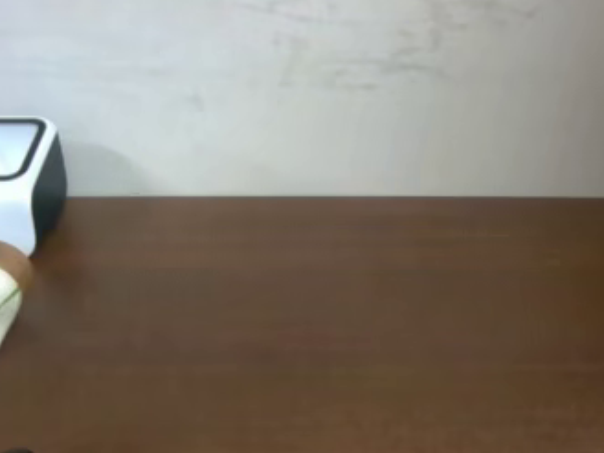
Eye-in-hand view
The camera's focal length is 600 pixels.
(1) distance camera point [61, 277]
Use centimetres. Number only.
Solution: 48.6
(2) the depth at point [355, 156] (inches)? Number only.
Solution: 24.8
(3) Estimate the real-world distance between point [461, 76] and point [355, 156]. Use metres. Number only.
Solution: 0.133
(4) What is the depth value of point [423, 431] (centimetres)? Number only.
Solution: 32.9
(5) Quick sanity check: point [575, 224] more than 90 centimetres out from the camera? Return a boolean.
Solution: false
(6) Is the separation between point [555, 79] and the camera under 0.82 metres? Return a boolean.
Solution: true
